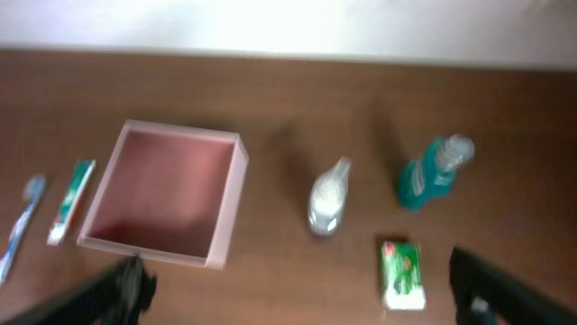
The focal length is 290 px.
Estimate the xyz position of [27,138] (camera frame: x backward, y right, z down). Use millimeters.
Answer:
(-580, -518, -47)

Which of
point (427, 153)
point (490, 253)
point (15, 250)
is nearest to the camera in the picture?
point (427, 153)

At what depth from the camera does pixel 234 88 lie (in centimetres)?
60.3

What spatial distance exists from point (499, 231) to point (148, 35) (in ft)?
2.501

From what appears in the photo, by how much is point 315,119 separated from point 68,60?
1.875 ft

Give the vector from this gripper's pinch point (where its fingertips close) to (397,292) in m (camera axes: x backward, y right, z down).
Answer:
(-0.326, 0.161, 0.153)

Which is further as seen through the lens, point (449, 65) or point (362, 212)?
point (449, 65)

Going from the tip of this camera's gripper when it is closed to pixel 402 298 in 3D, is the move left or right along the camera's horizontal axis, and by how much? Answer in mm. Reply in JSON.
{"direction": "right", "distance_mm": 168}

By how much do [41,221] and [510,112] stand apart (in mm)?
890

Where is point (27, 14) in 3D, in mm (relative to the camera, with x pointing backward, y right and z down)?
(-597, -531, -302)

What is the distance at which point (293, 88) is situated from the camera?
1.955 ft

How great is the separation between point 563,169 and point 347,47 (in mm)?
444

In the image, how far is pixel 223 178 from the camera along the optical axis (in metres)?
0.528

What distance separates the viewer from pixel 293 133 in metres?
0.558

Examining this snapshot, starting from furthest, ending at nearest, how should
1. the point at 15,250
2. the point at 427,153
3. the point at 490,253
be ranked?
the point at 15,250 > the point at 490,253 > the point at 427,153

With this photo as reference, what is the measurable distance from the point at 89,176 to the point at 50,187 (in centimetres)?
7.6

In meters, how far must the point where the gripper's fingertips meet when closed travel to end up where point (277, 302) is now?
0.400

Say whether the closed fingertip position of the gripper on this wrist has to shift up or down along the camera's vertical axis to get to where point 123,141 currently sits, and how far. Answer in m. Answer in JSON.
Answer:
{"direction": "up", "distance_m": 0.068}

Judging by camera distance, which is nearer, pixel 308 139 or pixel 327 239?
pixel 327 239

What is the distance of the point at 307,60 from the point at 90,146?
0.471 m

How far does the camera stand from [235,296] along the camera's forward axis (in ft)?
1.496

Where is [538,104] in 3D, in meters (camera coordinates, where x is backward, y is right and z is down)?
(-0.559, 0.488, -0.111)

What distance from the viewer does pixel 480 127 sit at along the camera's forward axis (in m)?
0.545

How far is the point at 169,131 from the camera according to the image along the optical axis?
479mm

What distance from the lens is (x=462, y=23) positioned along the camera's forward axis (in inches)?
20.12

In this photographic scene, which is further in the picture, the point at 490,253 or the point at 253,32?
the point at 253,32

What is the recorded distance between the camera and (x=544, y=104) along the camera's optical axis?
21.98 inches
